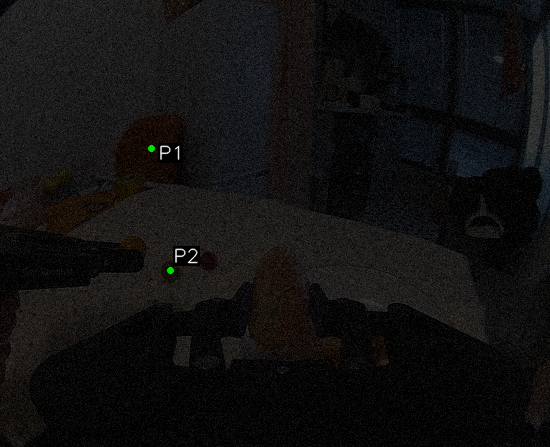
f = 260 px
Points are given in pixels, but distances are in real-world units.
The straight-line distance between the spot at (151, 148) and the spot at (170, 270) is 1.00 meters.
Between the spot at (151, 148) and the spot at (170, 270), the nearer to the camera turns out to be the spot at (170, 270).
